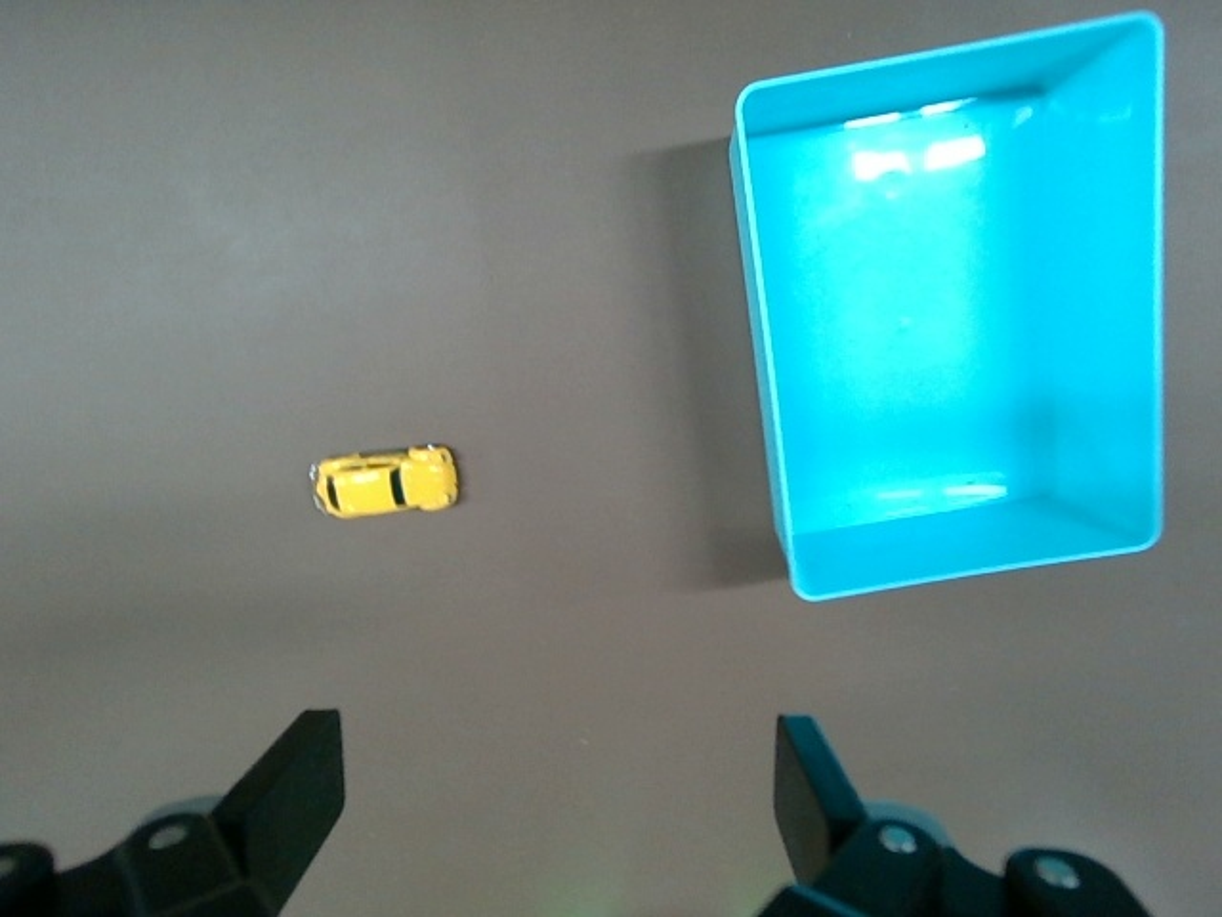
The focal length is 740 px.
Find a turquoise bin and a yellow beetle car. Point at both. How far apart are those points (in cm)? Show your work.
Turquoise bin: pixel (951, 205), depth ≈ 52.8 cm
Yellow beetle car: pixel (379, 482), depth ≈ 54.4 cm
Difference across the image ≈ 46.1 cm
Depth difference = 54.4 - 52.8 = 1.6 cm
Distance = √(difference across the image² + depth difference²) = √(46.1² + 1.6²) = 46.1 cm
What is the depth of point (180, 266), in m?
0.540
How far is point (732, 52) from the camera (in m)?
0.505
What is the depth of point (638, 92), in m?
0.511
